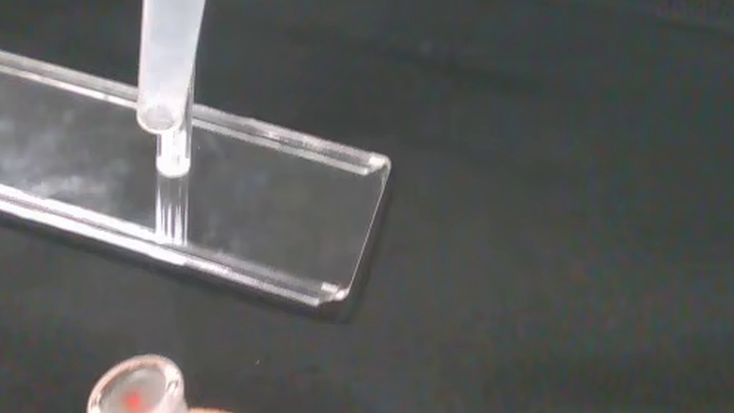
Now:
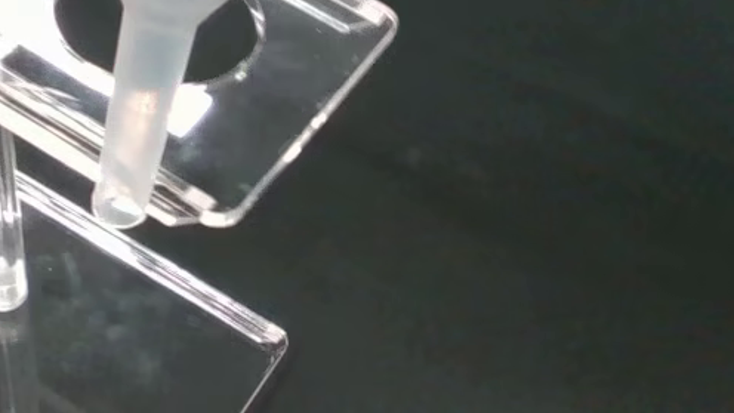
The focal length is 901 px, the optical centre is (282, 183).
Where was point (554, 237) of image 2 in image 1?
[550, 81]
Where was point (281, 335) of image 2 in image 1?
[384, 161]
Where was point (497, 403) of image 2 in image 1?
[551, 184]
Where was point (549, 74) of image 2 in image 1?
out of view
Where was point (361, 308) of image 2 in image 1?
[431, 143]
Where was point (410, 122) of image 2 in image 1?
[417, 26]
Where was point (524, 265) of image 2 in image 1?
[536, 101]
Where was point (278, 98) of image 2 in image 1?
out of view
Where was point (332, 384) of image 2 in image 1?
[429, 190]
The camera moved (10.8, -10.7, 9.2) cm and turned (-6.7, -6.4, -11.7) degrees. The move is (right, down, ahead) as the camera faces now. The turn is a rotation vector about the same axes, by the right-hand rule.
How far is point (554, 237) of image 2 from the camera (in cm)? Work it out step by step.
In image 1: (550, 81)
Lens distortion: small
Without the rotation = (550, 81) rotated by (6.7, 6.4, 11.7) degrees = (696, 37)
Parallax in y = 37 − 237 = -200 px
Pixels from centre = 37 − 183 = -146 px
Depth = (focal length × move down − pixels from centre × move ahead) ÷ parallax = (901 × (-10.7) − (-146) × 9.2) ÷ (-200) = (-9640.7 − (-1343.2)) ÷ (-200) = -8297.5 ÷ (-200) = 41.5 cm
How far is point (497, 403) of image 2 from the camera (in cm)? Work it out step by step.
In image 1: (551, 184)
Lens distortion: small
Without the rotation = (551, 184) rotated by (6.7, 6.4, 11.7) degrees = (670, 144)
Parallax in y = 144 − 403 = -259 px
Pixels from centre = 144 − 183 = -39 px
Depth = (focal length × move down − pixels from centre × move ahead) ÷ parallax = (901 × (-10.7) − (-39) × 9.2) ÷ (-259) = (-9640.7 − (-358.8)) ÷ (-259) = -9281.9 ÷ (-259) = 35.8 cm
